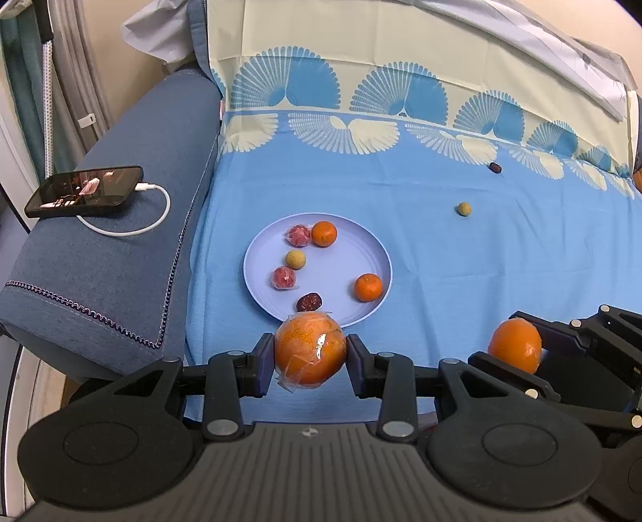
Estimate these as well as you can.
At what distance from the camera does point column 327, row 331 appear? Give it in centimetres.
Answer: Approx. 14cm.
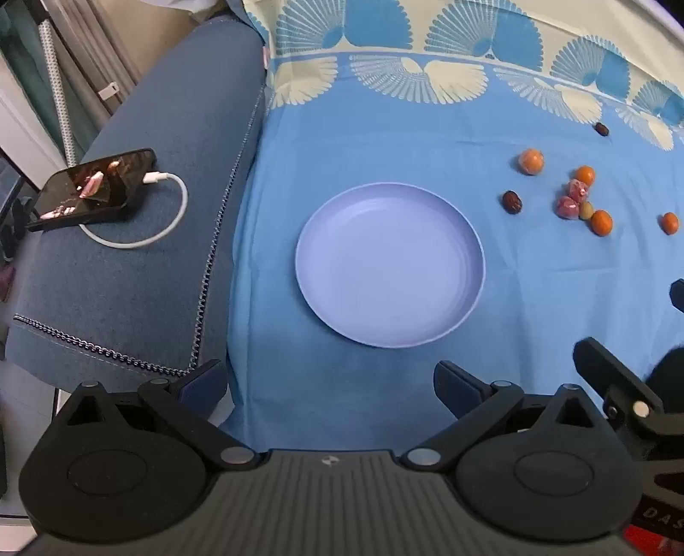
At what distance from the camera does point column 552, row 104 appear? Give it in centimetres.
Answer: Approx. 44cm.
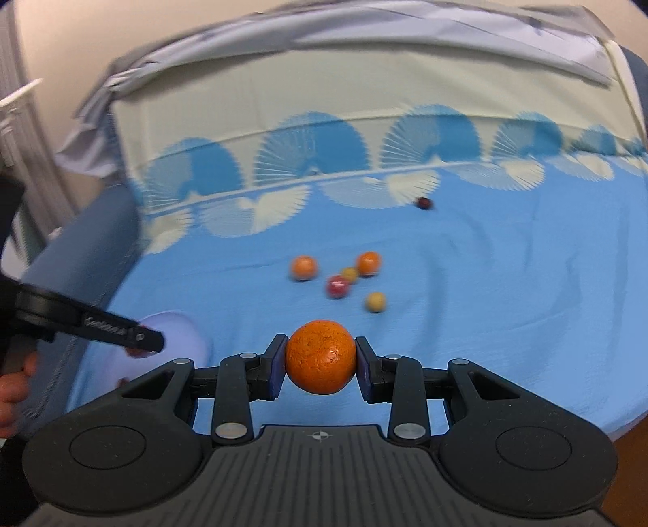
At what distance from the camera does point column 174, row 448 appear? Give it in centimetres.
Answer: Approx. 5cm.
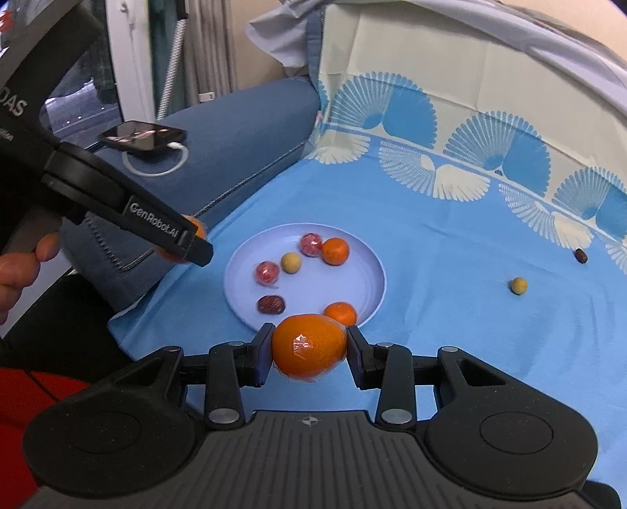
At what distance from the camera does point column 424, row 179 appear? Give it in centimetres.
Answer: Approx. 58cm.
